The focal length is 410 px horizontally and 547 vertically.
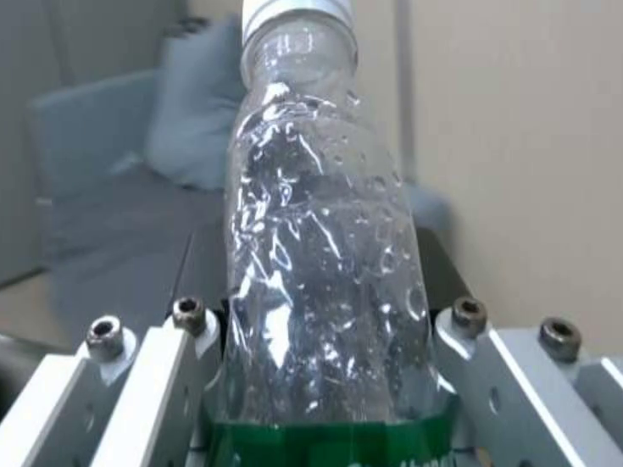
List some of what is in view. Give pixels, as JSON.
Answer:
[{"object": "bottle", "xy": [319, 271]}]

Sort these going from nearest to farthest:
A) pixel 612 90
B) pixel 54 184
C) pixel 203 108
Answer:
pixel 612 90 → pixel 203 108 → pixel 54 184

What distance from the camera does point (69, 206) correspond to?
50.95 inches

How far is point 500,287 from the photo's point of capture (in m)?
0.92

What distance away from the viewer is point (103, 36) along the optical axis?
5.436 feet

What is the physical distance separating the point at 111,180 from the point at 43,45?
1.679 feet

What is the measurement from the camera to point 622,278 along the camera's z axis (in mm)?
725

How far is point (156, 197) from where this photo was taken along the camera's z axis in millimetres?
1240

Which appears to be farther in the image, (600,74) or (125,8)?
(125,8)

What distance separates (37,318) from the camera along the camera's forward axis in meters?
1.44

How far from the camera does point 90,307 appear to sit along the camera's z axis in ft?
2.43

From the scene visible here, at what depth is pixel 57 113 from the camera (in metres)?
1.55

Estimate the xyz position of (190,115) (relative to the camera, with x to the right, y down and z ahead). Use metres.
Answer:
(-0.398, -0.290, 1.334)

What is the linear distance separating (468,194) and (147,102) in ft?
4.54

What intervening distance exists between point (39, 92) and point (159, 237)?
1.02 meters

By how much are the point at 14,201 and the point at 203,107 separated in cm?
94.1

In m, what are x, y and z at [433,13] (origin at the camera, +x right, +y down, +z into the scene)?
(0.256, -0.348, 0.901)

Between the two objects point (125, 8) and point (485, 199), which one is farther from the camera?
point (125, 8)
